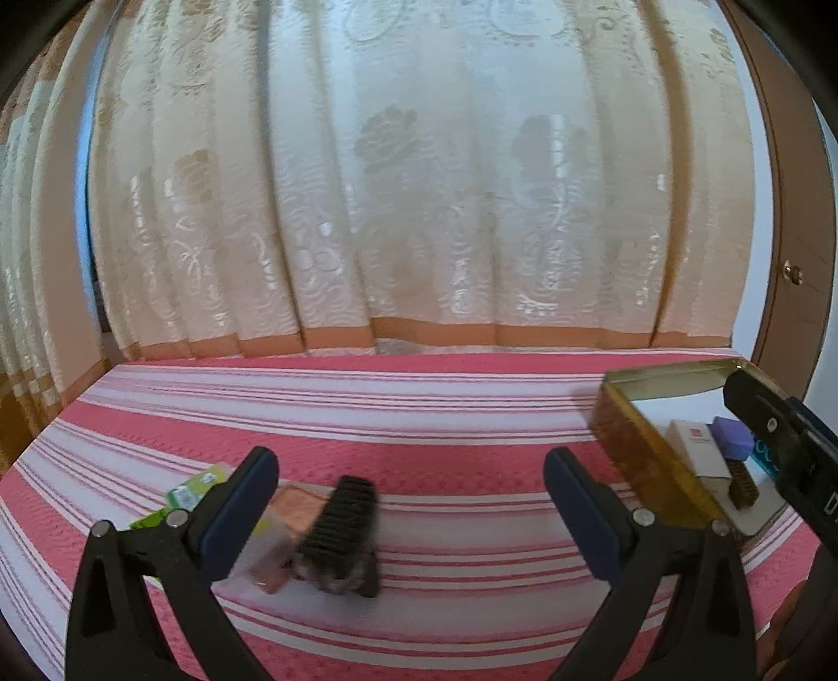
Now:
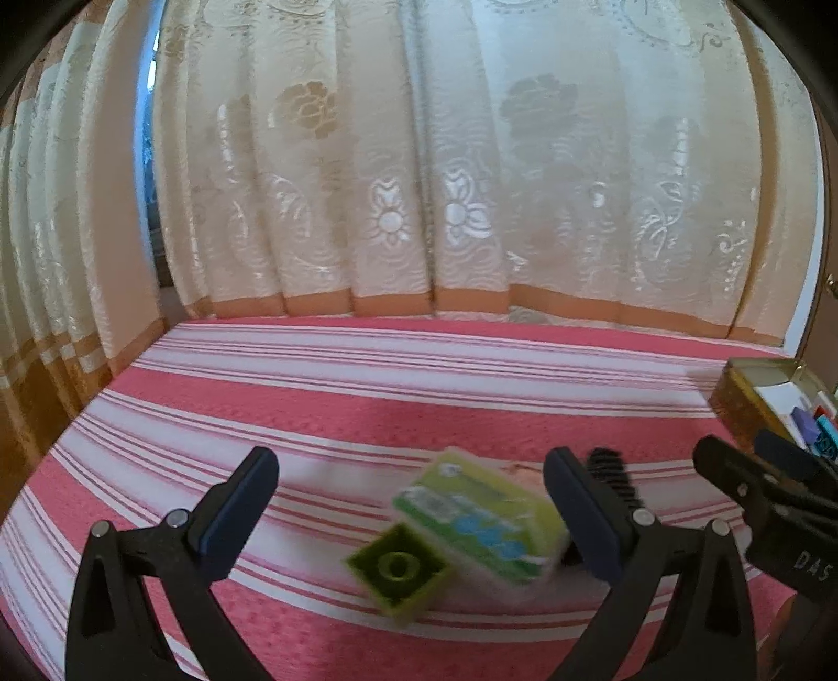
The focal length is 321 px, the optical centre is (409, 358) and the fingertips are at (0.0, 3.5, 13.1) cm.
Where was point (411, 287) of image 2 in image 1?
[281, 329]
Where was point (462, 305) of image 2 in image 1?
[327, 342]
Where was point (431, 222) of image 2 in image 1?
[287, 269]
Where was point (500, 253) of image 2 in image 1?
[350, 290]
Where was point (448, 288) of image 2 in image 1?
[311, 327]
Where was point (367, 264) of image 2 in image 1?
[243, 311]
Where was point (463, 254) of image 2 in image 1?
[317, 295]
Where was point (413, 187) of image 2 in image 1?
[270, 238]
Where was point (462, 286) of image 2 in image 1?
[323, 324]
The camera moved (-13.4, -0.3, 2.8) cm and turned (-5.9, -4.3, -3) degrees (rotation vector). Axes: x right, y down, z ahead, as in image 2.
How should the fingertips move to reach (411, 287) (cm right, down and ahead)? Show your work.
Same point in image 1: (281, 329)
Lens distortion: too large to triangulate
Depth ≈ 36.5 cm
Right of the camera = (x - centre x) × depth / focal length = (411 - 409) × 36.5 / 321 = 0.2 cm
Down from the camera = (y - centre y) × depth / focal length = (287 - 358) × 36.5 / 321 = -8.1 cm
Offset = (right, down, depth) - fingertips = (0.2, -8.1, 36.5) - (0.0, 3.5, 13.1) = (0.2, -11.6, 23.4) cm
If I closed now, would that point be between the fingertips? no
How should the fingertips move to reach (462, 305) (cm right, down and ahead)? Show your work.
Same point in image 1: (327, 342)
Lens distortion: small
With the camera's turn undone = (327, 342) rotated by (5.9, 4.3, 3) degrees = (353, 305)
Shift in x = 353 - 462 = -109 px
Pixels from centre = 353 - 409 = -56 px
Depth = (focal length × move right - pixels from centre × move ahead) / shift = (321 × (-13.4) - (-56) × 2.8) / (-109) = (-4301.4 - (-156.8)) / (-109) = -4144.6 / (-109) = 38.0 cm
Right of the camera ≈ 6.4 cm
Down from the camera ≈ -6.4 cm
Offset = (right, down, depth) - fingertips = (6.4, -6.4, 38.0) - (0.0, 3.5, 13.1) = (6.4, -9.9, 24.9) cm
If I closed now, would that point be between the fingertips? no
